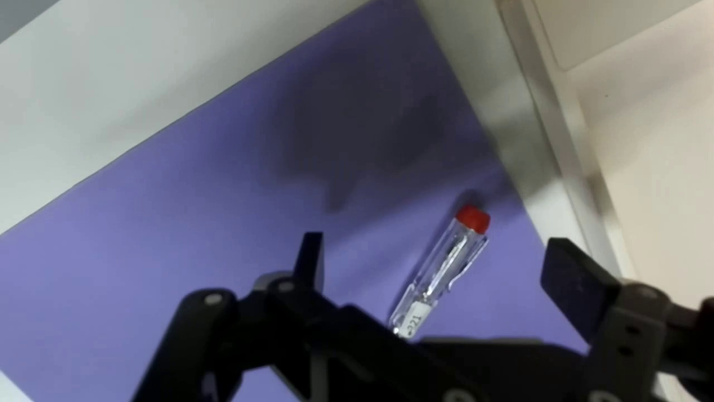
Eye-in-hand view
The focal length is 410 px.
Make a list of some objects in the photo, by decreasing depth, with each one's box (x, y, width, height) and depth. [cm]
- clear screwdriver: [388, 205, 102, 134]; 18.5 cm
- purple paper sheet: [0, 0, 583, 402]; 18.5 cm

